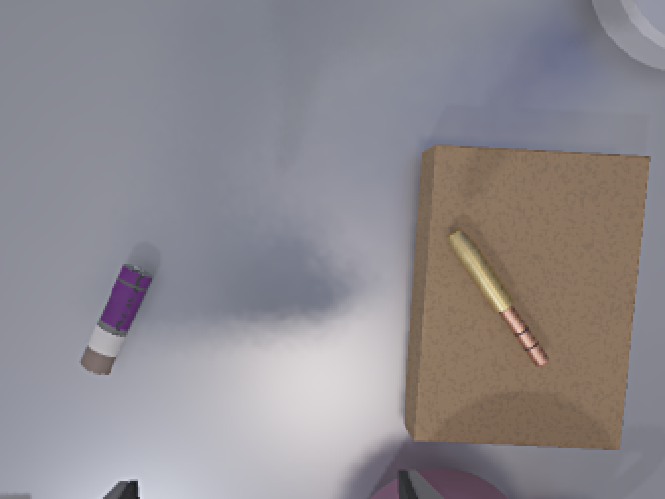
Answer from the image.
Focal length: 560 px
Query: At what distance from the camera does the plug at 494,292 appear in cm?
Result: Roughly 24.0 centimetres.
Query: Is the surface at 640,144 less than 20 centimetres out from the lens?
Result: No.
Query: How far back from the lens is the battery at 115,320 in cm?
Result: Approximately 24.2 centimetres.
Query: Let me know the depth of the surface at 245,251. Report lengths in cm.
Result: Maybe 26.1 centimetres.
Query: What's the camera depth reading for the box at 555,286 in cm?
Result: Around 25.2 centimetres.
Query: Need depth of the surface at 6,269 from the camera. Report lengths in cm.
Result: The camera is 25.0 centimetres from the surface at 6,269.
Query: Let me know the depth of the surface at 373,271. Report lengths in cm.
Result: The surface at 373,271 sits about 26.8 centimetres away.
